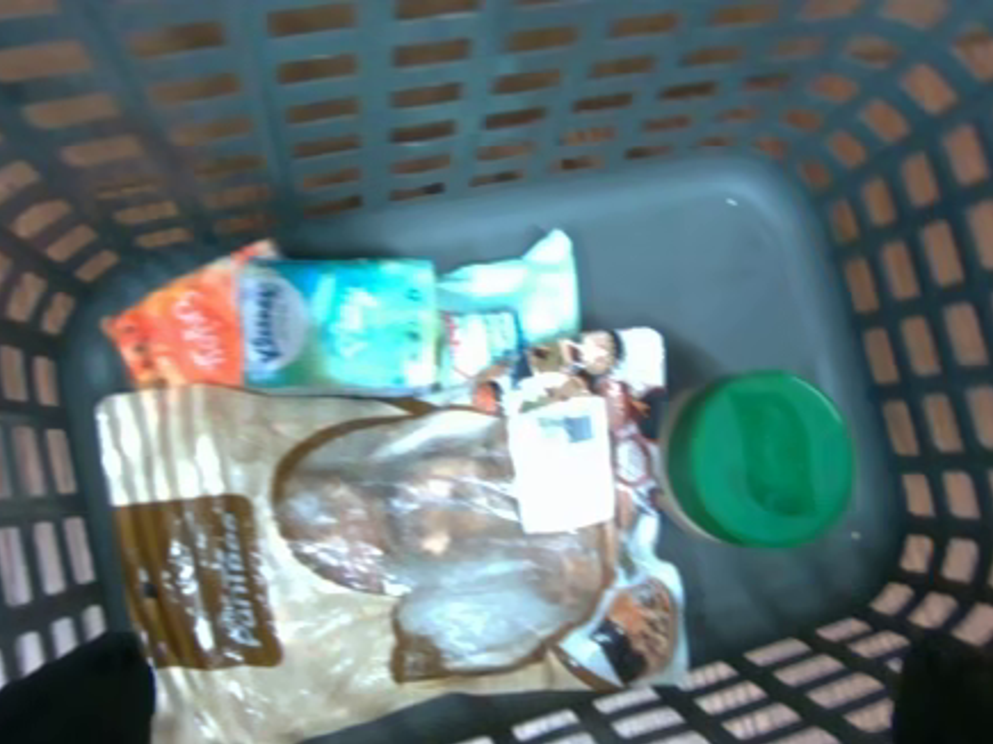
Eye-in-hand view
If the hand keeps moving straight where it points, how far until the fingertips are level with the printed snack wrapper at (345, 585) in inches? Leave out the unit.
6.3
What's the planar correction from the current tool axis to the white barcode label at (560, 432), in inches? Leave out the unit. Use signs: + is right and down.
1.1, 2.5
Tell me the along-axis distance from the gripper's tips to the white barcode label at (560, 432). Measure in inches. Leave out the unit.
7.5
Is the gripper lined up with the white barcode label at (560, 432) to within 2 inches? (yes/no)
no
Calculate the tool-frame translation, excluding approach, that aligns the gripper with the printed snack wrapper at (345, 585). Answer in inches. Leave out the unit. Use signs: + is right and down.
-2.2, 4.6
